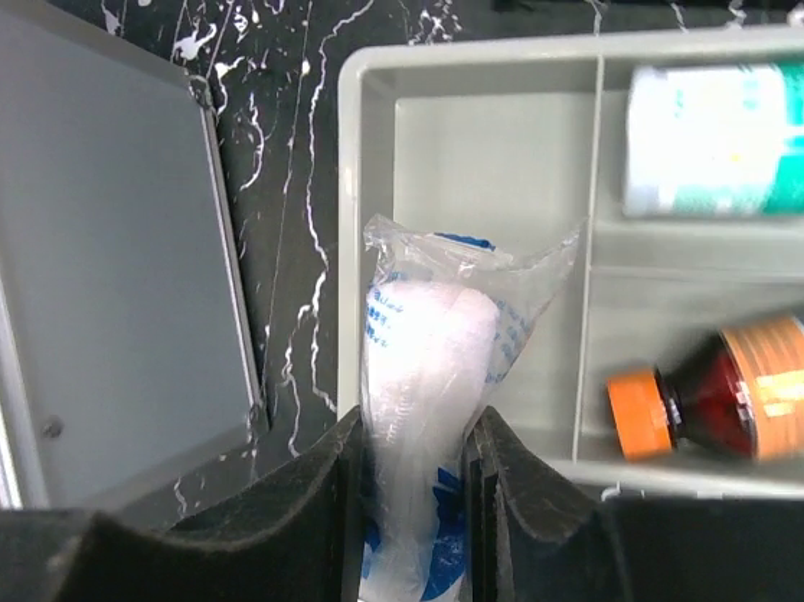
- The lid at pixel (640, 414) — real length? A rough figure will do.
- 0.03m.
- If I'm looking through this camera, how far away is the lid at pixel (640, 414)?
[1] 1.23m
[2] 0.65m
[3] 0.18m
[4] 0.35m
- [3] 0.18m
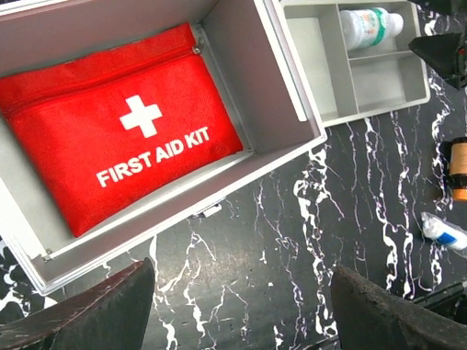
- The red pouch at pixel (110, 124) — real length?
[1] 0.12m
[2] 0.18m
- [2] 0.18m
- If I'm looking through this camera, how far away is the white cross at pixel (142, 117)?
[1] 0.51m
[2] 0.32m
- [2] 0.32m
